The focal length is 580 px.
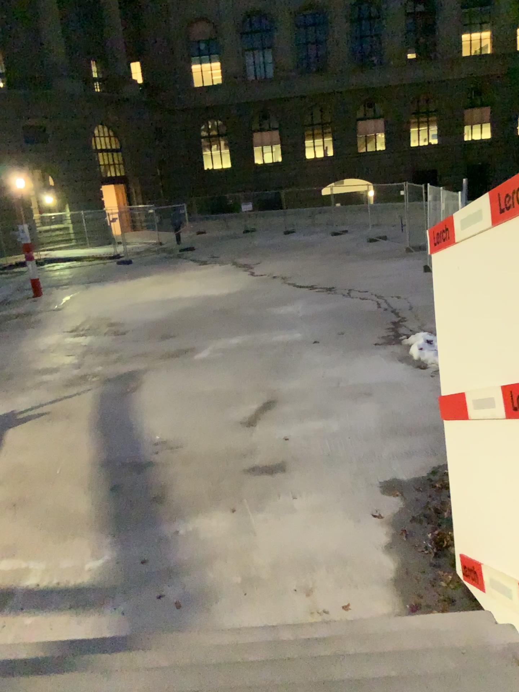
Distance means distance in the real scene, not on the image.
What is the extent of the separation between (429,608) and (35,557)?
271 centimetres

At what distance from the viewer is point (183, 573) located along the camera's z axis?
3895mm

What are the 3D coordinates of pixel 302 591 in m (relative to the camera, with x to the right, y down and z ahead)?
(0.27, 1.56, 3.54)

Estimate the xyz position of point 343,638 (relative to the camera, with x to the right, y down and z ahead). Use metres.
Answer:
(0.40, 1.42, 2.74)

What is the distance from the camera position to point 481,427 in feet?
9.49

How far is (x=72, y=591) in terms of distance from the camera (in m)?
3.74

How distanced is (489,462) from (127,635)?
6.82 feet

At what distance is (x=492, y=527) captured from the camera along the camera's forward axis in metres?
2.91

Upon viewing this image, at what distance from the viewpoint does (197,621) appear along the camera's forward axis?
3.20 meters

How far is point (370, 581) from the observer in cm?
357

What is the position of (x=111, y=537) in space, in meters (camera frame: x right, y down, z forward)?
(-1.11, 1.50, 4.32)

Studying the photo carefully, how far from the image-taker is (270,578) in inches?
147

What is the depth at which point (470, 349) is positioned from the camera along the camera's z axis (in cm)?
287

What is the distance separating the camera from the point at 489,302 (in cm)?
274
